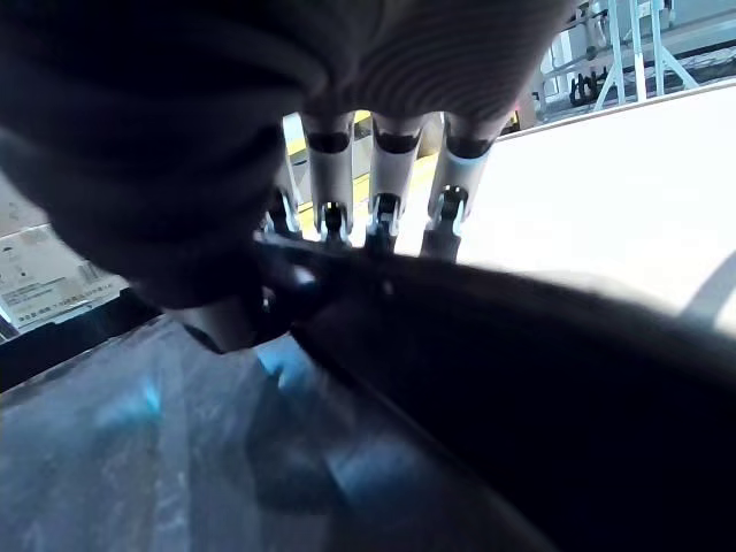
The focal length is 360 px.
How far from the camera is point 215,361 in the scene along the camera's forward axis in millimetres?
172

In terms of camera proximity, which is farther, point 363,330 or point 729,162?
point 729,162

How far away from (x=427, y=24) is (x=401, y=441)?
8.5 cm

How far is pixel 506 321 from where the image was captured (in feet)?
0.217

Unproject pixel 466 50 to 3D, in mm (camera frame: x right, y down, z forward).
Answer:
(21, -45, 67)

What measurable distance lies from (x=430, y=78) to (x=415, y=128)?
0.034m

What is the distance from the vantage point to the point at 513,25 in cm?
6.3

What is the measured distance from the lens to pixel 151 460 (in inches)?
4.95

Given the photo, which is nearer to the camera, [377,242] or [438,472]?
[438,472]

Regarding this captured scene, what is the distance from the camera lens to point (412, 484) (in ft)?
0.253

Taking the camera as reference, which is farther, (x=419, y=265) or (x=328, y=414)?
(x=328, y=414)

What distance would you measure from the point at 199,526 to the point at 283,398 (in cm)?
4.1

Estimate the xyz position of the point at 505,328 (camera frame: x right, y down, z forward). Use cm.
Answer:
(2.8, 0.6, 6.6)

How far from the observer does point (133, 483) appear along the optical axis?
12.1cm

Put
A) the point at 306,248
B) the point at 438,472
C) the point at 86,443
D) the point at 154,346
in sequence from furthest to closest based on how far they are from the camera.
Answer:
the point at 154,346
the point at 86,443
the point at 306,248
the point at 438,472

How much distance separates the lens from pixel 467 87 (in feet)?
0.250

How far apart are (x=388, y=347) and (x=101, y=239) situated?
6.0cm

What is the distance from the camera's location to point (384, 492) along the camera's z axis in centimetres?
7.8

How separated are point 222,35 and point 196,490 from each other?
0.109 meters

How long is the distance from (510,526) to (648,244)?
0.316 ft

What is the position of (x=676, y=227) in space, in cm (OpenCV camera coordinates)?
(10.2, -2.1, 11.3)

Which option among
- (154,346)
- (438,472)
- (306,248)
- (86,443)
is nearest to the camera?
(438,472)

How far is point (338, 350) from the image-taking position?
95mm
